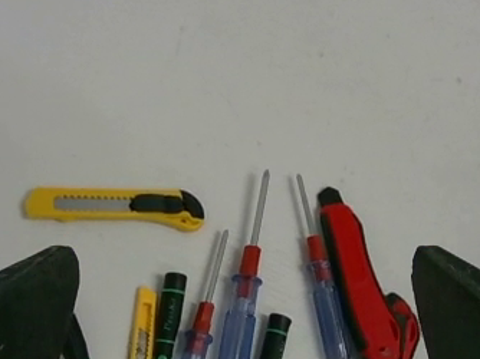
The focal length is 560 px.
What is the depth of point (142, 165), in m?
0.430
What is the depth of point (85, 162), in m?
0.411
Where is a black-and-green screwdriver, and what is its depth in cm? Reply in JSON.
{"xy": [279, 323], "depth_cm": 41.7}
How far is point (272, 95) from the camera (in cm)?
50.7
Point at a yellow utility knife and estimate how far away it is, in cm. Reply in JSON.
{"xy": [173, 208], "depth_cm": 41.4}
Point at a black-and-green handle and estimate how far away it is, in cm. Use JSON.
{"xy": [167, 323], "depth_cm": 38.1}
